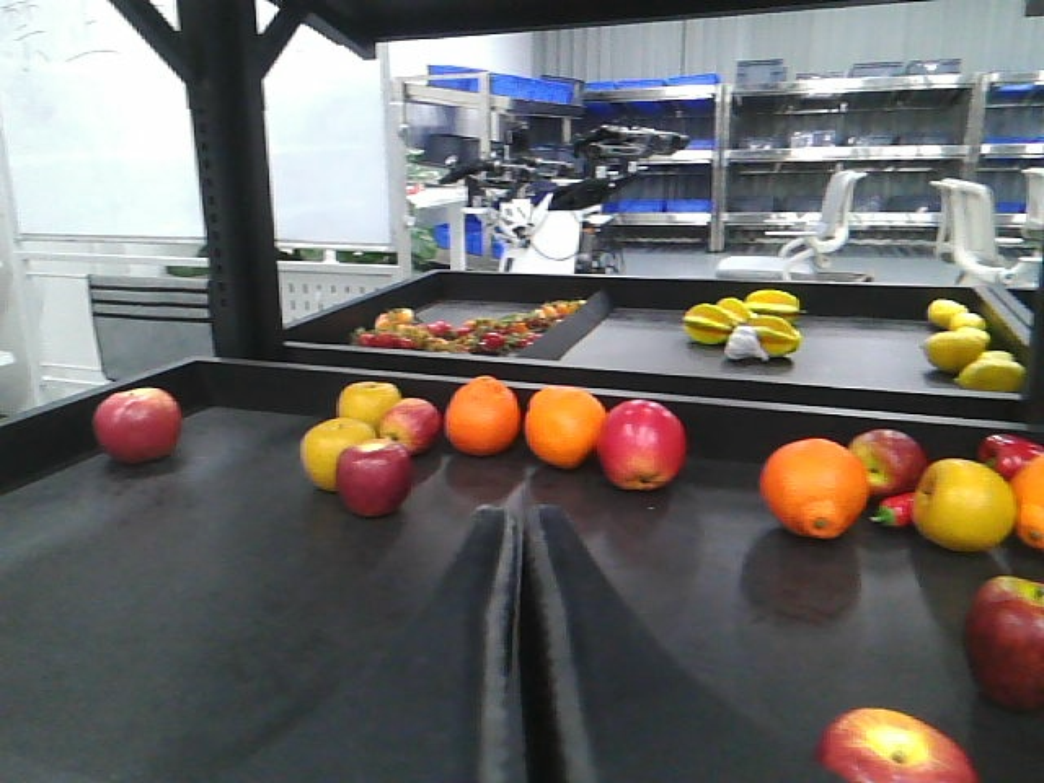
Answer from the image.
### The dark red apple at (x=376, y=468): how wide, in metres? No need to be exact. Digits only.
0.07

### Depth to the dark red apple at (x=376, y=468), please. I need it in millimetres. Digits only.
803

